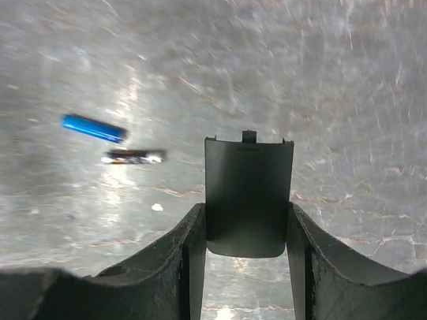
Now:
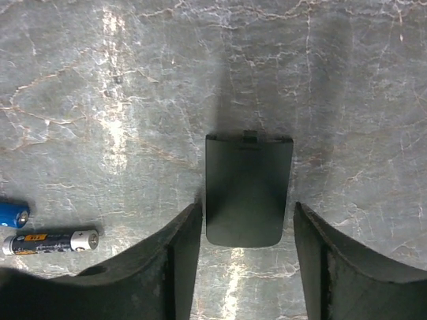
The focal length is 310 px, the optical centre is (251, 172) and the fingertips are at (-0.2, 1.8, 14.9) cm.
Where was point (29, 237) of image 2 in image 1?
[122, 152]
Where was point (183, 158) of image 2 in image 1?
[225, 107]
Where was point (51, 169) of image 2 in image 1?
[145, 108]
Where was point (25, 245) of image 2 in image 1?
[120, 156]
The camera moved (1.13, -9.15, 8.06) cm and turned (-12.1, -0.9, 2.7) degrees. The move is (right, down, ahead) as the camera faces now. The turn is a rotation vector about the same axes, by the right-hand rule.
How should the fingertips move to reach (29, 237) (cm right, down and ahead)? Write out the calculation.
Match in image 1: (122, 152)
Lens distortion: small
Corrected for the turn = (122, 152) rotated by (12.1, 0.9, -2.7) degrees = (121, 91)
Shift in y = 91 - 237 = -146 px
Pixels from centre = 91 - 172 = -81 px
Depth = (focal length × move down - pixels from centre × move ahead) / shift = (310 × (-9.15) - (-81) × 8.06) / (-146) = (-2836.5 - (-652.86)) / (-146) = -2183.64 / (-146) = 15.0 cm
Right of the camera ≈ -10.9 cm
Down from the camera ≈ 3.2 cm
From the fingertips = (right, down, depth) - fingertips = (-10.9, 3.2, 15.0) - (-0.2, 1.8, 14.9) = (-10.7, 1.4, 0.1) cm
Would the fingertips close on that exact spot? no
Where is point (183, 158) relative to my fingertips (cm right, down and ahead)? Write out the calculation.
Match in image 1: (225, 107)
Lens distortion: small
Corrected for the turn = (225, 107) rotated by (12.1, 0.9, -2.7) degrees = (223, 36)
Shift in y = 36 - 158 = -122 px
Pixels from centre = 36 - 172 = -136 px
Depth = (focal length × move down - pixels from centre × move ahead) / shift = (310 × (-9.15) - (-136) × 8.06) / (-122) = (-2836.5 - (-1096.16)) / (-122) = -1740.34 / (-122) = 14.3 cm
Right of the camera = (x - centre x) × depth / focal length = (183 - 251) × 14.3 / 310 = -3.1 cm
Down from the camera = (y - centre y) × depth / focal length = (158 - 172) × 14.3 / 310 = -0.6 cm
From the fingertips = (right, down, depth) - fingertips = (-3.1, -0.6, 14.3) - (-0.2, 1.8, 14.9) = (-2.9, -2.4, -0.6) cm
Would the fingertips close on that exact spot? no
